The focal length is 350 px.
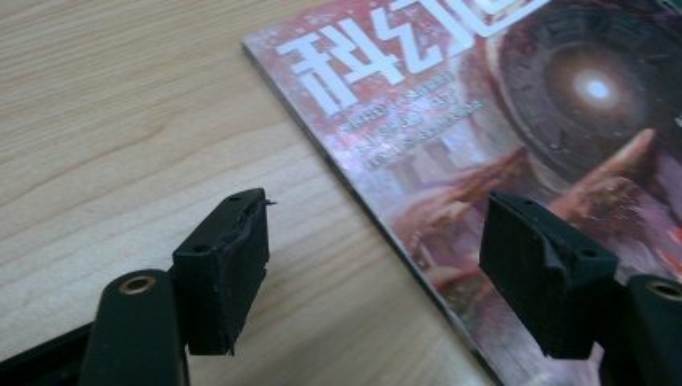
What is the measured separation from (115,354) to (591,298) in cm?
8.0

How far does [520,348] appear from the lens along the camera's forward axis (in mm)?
106

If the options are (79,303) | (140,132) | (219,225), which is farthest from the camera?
(140,132)

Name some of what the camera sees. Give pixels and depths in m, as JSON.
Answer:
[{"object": "magazine", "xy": [515, 121], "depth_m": 0.141}, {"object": "wooden table", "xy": [121, 121], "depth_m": 0.129}]

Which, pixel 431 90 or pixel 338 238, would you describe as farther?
pixel 431 90

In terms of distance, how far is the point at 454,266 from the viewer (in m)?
0.11

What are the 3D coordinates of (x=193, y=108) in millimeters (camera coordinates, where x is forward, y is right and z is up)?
(135, -57, 33)

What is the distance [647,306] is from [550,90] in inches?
4.69

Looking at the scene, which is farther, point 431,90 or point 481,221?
point 431,90

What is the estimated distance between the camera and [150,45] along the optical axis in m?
0.14

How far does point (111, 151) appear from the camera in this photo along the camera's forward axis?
123mm

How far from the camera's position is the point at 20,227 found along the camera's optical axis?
108 mm

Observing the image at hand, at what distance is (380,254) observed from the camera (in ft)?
0.39

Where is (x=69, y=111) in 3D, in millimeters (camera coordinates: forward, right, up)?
(128, -100, 30)

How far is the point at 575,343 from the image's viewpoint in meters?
0.07

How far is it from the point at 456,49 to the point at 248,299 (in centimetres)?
13.7

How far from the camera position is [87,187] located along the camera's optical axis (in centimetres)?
11.6

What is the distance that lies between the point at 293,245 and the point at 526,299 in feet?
0.23
